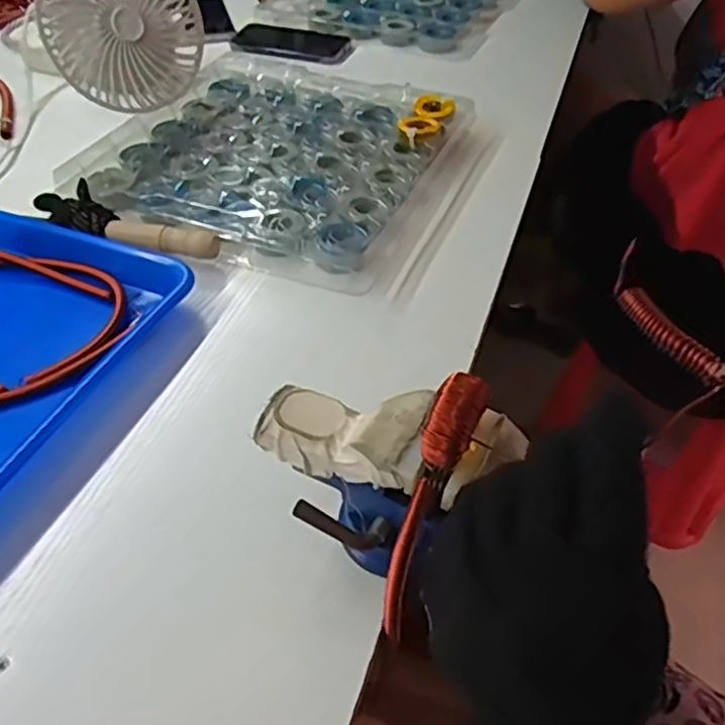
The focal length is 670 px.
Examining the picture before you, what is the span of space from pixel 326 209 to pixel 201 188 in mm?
117

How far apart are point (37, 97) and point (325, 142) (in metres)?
0.344

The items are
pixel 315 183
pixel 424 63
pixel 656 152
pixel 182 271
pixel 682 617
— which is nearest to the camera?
pixel 182 271

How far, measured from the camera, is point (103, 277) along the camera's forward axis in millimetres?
517

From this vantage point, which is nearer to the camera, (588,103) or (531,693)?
(531,693)

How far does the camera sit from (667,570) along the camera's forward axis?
125.6 cm

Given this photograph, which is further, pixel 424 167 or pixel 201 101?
pixel 201 101

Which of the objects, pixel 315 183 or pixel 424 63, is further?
pixel 424 63

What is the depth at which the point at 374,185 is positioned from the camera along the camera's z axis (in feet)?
1.979

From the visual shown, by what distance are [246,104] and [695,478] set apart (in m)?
0.959

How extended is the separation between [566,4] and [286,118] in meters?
0.557

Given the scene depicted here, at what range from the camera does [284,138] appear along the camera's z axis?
0.655m

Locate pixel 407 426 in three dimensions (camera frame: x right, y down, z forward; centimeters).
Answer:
(2.1, 3.0, 31.4)

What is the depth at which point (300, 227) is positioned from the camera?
551 mm

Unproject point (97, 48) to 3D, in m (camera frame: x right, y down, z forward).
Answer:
(-0.235, -0.278, 0.594)

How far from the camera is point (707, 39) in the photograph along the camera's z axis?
87.8 cm

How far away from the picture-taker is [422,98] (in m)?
0.674

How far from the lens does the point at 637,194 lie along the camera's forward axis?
100.1 centimetres

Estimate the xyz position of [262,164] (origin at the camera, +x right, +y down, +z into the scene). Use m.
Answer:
(-0.094, -0.185, 0.625)

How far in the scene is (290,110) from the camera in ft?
2.283

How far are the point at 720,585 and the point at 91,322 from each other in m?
1.207

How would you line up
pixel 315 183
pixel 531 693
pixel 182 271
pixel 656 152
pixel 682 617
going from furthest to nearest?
1. pixel 682 617
2. pixel 656 152
3. pixel 315 183
4. pixel 182 271
5. pixel 531 693
